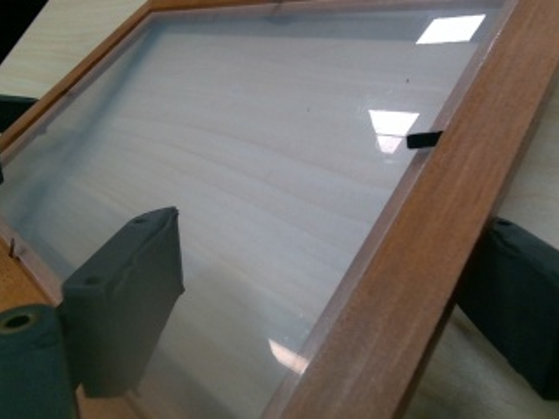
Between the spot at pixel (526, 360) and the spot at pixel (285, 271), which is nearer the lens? The spot at pixel (526, 360).
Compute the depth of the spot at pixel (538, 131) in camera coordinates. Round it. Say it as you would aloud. Eleven centimetres.
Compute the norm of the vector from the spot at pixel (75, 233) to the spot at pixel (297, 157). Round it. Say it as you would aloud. Thirteen centimetres.
